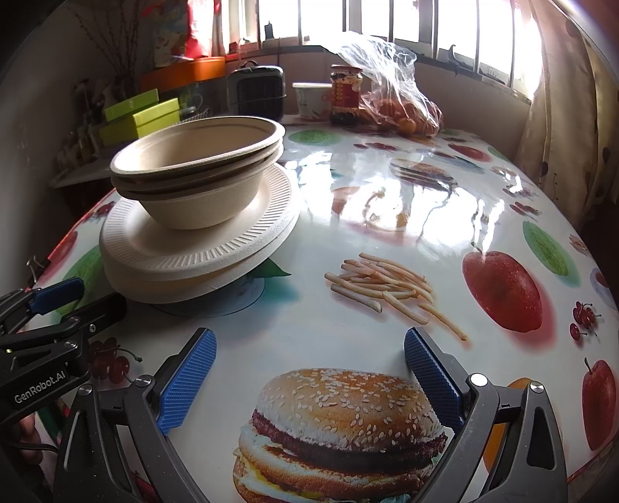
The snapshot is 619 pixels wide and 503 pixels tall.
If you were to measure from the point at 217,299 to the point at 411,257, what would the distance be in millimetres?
131

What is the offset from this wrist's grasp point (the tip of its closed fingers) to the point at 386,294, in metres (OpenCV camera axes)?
(0.045, -0.018, 0.007)

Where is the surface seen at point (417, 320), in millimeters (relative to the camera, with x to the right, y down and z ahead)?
(61, 32, 122)

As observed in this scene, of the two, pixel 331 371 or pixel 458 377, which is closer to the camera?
pixel 458 377

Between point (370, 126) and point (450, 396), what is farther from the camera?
point (370, 126)

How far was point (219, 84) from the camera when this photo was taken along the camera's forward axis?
0.60 metres

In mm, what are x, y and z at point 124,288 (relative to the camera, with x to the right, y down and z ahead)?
(-117, 16, 118)

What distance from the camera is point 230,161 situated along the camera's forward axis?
0.11m

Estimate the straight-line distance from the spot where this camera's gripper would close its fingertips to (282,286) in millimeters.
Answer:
30

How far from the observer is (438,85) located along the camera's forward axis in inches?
18.79

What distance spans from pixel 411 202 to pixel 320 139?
0.21m

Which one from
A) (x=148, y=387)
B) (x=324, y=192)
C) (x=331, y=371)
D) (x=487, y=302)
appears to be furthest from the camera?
(x=324, y=192)

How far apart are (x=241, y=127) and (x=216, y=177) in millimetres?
102

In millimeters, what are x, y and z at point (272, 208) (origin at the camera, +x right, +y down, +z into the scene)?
(-27, -40, 169)

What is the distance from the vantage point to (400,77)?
1.274 feet

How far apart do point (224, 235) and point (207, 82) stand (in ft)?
2.34

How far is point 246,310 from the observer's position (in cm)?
12.9

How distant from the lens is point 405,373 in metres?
0.10

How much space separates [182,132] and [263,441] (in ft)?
0.77

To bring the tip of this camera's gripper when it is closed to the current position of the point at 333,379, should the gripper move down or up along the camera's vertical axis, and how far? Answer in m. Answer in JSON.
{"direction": "down", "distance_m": 0.018}

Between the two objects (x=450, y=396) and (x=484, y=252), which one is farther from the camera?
(x=484, y=252)

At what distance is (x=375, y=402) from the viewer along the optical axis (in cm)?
9.2

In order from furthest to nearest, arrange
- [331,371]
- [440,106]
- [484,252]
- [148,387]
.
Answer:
1. [440,106]
2. [484,252]
3. [331,371]
4. [148,387]

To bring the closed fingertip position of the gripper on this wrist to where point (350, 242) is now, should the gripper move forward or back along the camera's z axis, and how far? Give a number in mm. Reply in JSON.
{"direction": "forward", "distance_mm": 39}

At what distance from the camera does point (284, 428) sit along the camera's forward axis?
8.5 cm

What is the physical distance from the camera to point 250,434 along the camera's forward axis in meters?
0.08

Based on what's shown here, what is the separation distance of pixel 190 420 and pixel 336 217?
171 millimetres
